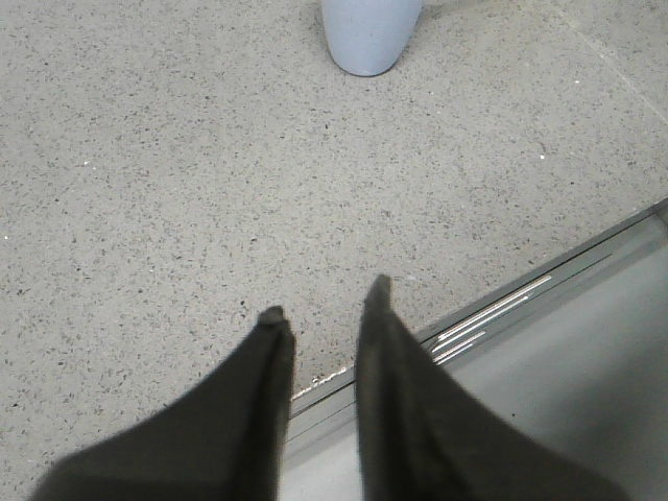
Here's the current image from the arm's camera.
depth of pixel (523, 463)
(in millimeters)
Its depth is about 65 millimeters.
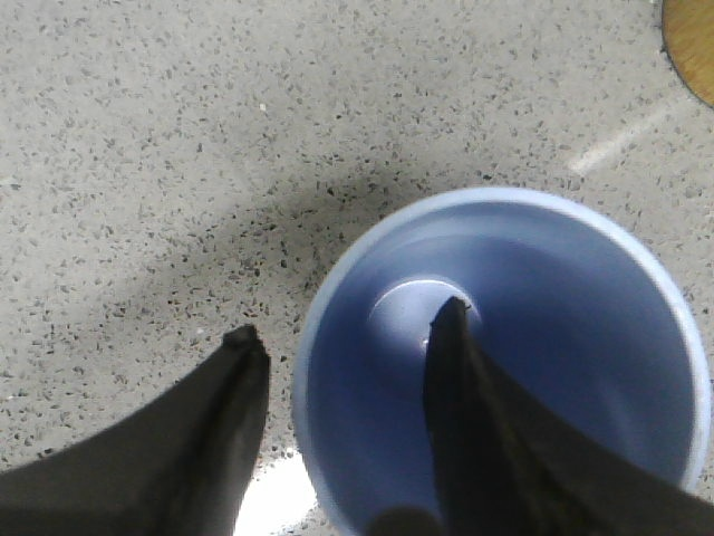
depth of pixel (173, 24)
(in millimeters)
Its depth is about 217 millimeters.
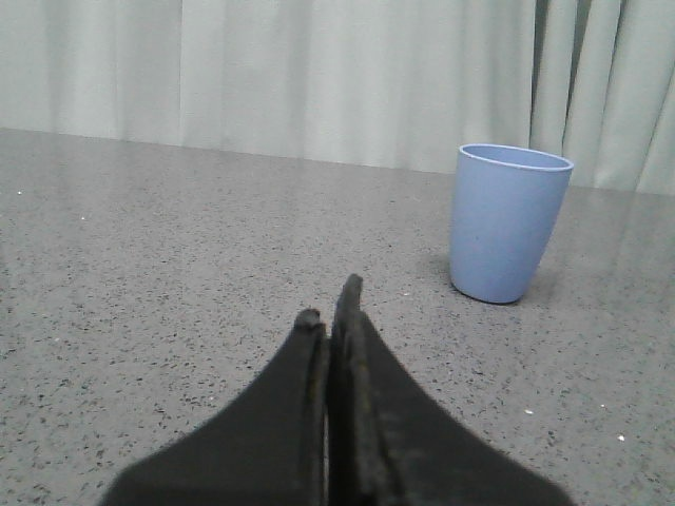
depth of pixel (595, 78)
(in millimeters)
Its depth is about 752 millimeters.
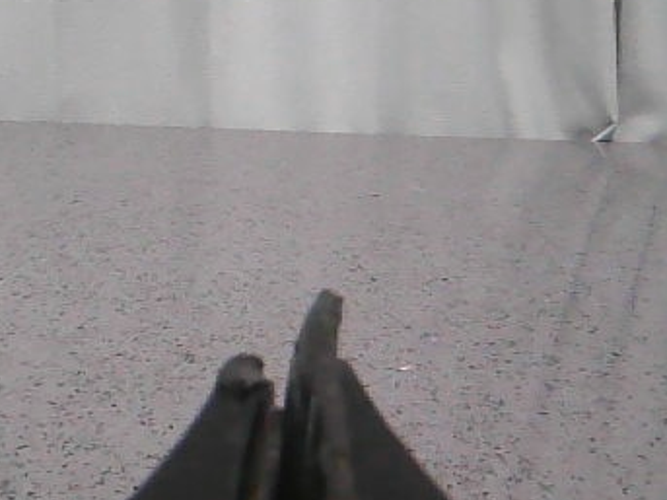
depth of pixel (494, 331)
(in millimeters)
Its depth is about 427 millimeters.
